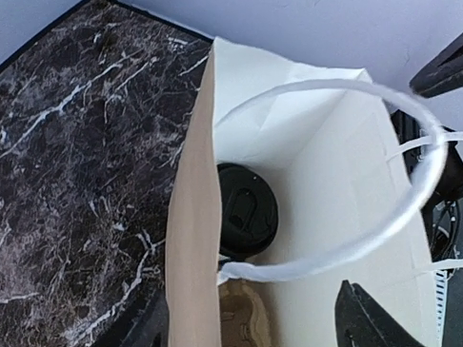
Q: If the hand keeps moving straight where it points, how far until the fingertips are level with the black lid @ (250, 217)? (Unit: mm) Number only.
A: 163
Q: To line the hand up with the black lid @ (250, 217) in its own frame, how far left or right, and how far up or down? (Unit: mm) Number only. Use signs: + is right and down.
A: [1, 96]
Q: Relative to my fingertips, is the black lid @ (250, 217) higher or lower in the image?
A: higher
